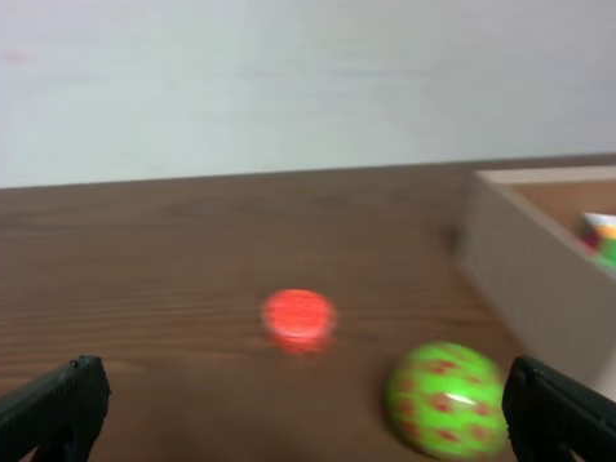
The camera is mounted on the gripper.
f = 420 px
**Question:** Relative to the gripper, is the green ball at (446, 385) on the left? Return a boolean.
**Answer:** false

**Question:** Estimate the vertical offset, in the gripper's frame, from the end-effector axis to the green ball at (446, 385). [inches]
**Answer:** down: 4.2 in

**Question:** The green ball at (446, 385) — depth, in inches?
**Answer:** 9.2 in

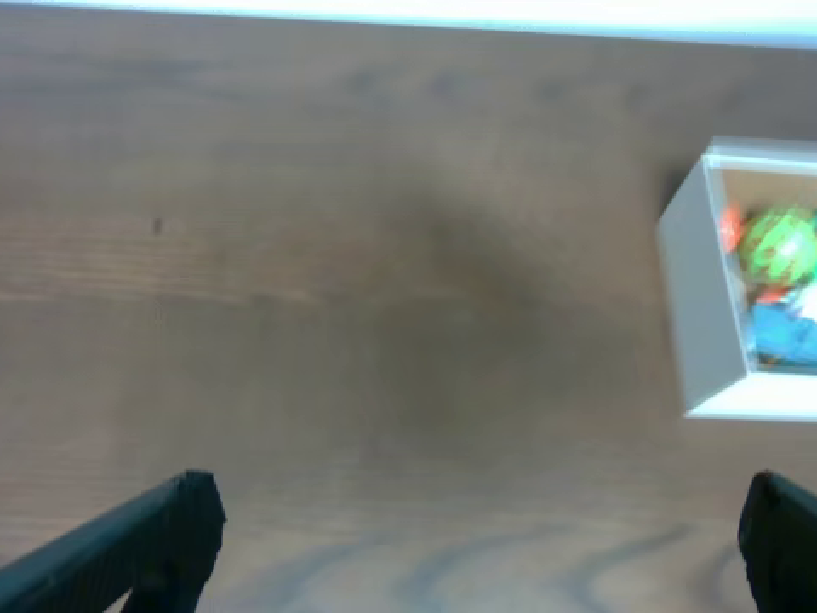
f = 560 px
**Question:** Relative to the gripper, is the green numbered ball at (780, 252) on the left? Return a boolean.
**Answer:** false

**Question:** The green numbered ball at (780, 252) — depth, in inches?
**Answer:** 17.8 in

